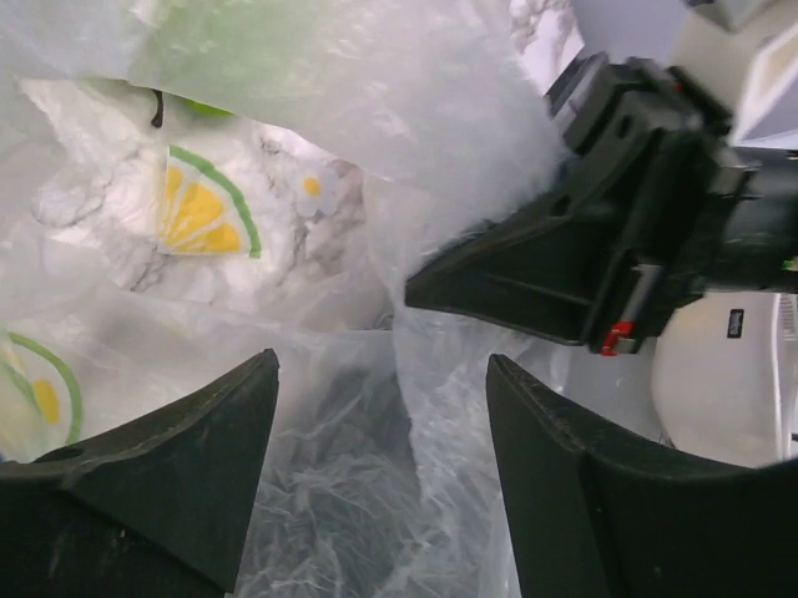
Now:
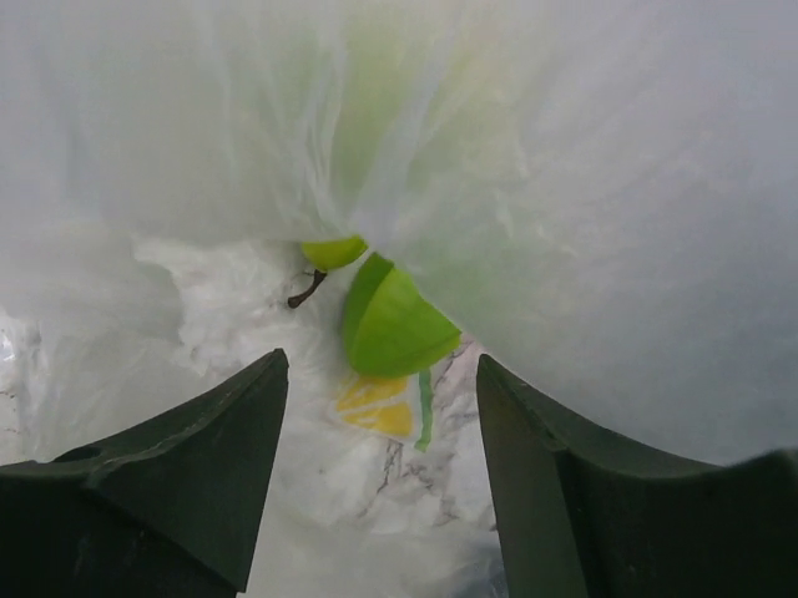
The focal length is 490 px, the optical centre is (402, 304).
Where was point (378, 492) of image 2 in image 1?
[289, 270]
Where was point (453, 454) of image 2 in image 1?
[344, 249]
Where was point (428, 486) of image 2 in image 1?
[327, 270]
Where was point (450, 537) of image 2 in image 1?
[346, 309]
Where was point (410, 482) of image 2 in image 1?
[313, 265]
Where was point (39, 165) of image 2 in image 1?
out of view
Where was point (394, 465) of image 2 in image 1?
[300, 251]
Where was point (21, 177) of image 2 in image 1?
out of view
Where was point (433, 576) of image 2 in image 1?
[335, 335]
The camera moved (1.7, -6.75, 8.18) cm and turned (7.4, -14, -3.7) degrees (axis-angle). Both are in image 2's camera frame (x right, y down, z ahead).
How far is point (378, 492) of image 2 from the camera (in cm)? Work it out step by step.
Same point in image 1: (289, 270)
Lens distortion: small
With the camera's turn undone = (289, 270) rotated by (-7.4, 14, 3.7) degrees = (411, 330)
Parallax in y = 330 - 492 = -162 px
Pixels from centre = 330 - 304 = 26 px
Depth = (focal length * move down - pixels from centre * move ahead) / parallax = (490 * (-6.75) - 26 * 8.18) / (-162) = (-3307.5 - 212.68) / (-162) = -3520.18 / (-162) = 21.7 cm
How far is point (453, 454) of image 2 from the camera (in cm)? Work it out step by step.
Same point in image 1: (344, 249)
Lens distortion: small
With the camera's turn undone = (344, 249) rotated by (-7.4, 14, 3.7) degrees = (466, 313)
Parallax in y = 313 - 454 = -141 px
Pixels from centre = 313 - 304 = 9 px
Depth = (focal length * move down - pixels from centre * move ahead) / parallax = (490 * (-6.75) - 9 * 8.18) / (-141) = (-3307.5 - 73.62) / (-141) = -3381.12 / (-141) = 24.0 cm
